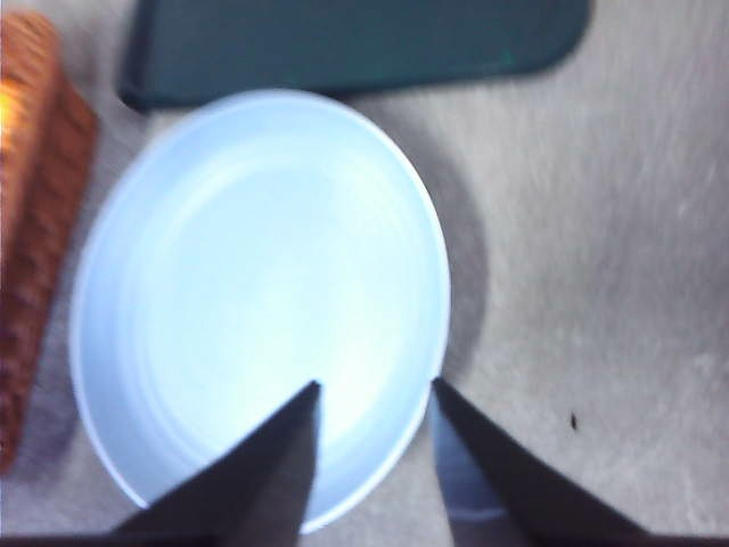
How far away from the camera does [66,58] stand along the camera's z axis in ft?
1.138

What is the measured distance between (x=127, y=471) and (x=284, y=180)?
0.514 feet

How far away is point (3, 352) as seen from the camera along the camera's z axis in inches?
10.91

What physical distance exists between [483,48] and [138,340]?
22.4 cm

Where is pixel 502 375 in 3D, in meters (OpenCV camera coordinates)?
(0.051, 0.041, 0.205)

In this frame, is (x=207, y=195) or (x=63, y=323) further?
(x=63, y=323)

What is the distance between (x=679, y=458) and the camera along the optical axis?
178 millimetres

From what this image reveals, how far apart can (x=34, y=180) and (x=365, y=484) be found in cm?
23.1

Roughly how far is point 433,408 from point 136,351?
213 millimetres

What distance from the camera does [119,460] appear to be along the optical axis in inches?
9.56

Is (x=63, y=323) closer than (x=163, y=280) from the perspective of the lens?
No

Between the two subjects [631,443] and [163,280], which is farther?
[163,280]

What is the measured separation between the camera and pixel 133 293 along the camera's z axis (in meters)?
0.277

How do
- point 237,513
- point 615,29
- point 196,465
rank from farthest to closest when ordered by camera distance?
point 196,465, point 615,29, point 237,513

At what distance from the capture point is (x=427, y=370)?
8.10 inches

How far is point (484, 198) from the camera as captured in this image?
0.221 meters

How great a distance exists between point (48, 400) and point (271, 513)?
287mm

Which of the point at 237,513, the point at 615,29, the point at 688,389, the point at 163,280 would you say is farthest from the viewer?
the point at 163,280

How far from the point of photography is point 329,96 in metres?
0.261

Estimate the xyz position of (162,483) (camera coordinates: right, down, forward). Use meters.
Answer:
(-0.098, 0.098, 0.239)

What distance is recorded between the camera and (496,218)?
0.217 metres

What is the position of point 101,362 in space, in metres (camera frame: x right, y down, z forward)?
(-0.138, 0.046, 0.262)

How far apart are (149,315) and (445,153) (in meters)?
0.177
